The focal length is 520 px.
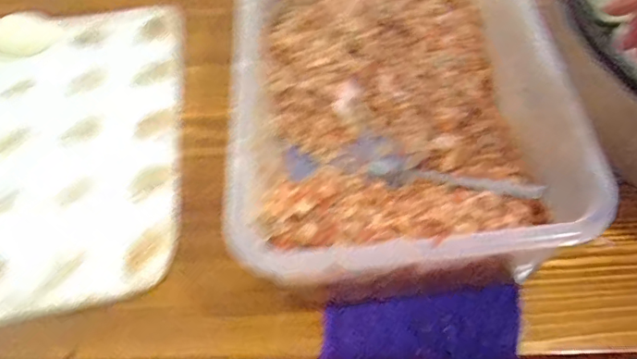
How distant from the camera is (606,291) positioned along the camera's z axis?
0.443 m

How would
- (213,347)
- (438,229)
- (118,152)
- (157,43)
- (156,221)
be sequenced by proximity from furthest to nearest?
(157,43) → (118,152) → (156,221) → (213,347) → (438,229)

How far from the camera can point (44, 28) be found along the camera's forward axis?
677mm

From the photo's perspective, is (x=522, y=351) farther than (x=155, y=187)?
No

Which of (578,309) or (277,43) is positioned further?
(277,43)

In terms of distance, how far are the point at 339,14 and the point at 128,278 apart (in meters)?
0.331

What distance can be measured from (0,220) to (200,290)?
0.213 meters

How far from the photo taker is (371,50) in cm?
54.1

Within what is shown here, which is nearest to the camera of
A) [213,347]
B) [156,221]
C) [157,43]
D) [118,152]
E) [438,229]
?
[438,229]

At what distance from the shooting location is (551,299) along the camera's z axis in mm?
441

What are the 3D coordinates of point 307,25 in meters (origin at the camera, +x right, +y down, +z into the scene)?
(-0.011, -0.166, 0.556)

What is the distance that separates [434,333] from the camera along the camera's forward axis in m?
0.431

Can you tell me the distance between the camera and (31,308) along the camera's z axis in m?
0.472

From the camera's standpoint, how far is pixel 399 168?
1.703 ft

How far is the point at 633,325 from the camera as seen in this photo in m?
0.424

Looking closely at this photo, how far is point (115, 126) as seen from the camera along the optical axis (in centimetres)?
59.0

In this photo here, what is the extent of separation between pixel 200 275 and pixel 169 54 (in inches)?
11.59

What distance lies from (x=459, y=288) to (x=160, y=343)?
255 mm

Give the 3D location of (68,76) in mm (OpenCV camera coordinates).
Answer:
(-291, -122, 637)

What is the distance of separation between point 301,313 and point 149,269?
0.480 ft

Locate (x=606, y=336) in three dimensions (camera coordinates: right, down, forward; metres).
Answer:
(0.242, 0.131, 0.419)

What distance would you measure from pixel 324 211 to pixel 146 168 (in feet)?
0.726

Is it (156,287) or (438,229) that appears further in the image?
(156,287)
